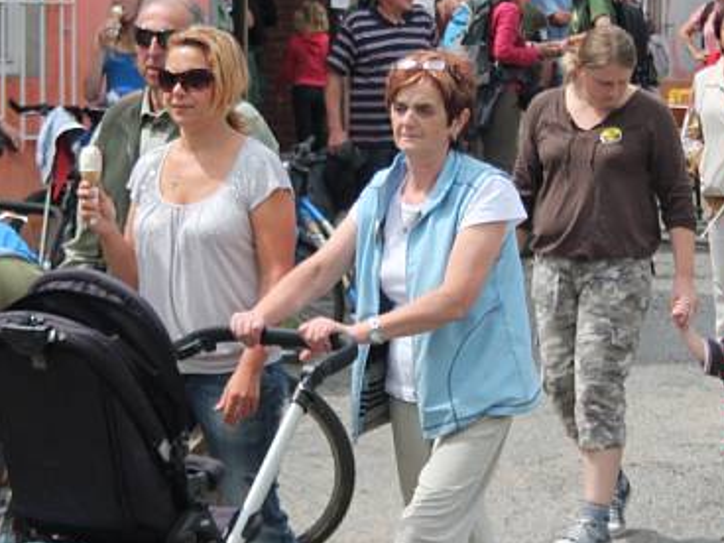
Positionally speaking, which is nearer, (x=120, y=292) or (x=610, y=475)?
(x=120, y=292)

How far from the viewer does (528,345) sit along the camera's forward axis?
6.76m

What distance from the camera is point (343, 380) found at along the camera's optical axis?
12235 mm

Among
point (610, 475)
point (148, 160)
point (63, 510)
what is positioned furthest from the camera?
point (610, 475)

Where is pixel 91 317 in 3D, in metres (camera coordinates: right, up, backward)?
(-0.64, -0.11, -6.01)

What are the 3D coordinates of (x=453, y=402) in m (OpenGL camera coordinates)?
(0.24, -0.34, -6.61)

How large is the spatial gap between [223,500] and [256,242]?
0.73 metres

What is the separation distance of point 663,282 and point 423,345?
1020 cm

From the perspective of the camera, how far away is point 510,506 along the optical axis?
9.94 m

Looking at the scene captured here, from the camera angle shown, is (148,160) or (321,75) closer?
(148,160)

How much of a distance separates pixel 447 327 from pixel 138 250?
95 centimetres

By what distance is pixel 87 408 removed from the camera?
5.90m

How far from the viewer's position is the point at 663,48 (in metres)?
26.6

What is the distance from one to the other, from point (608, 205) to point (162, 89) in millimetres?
2427

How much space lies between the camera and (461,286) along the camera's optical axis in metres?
6.54

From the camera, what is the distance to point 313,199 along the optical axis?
48.6ft

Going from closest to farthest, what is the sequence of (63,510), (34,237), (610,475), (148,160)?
1. (63,510)
2. (148,160)
3. (610,475)
4. (34,237)

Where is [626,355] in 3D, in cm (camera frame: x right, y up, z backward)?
(95, -30, -912)

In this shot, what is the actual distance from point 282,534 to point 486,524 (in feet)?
1.81

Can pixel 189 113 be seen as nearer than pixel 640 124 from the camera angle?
Yes

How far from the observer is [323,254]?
6.80 m

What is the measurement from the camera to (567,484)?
10342 mm

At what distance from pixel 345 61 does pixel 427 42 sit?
61 cm
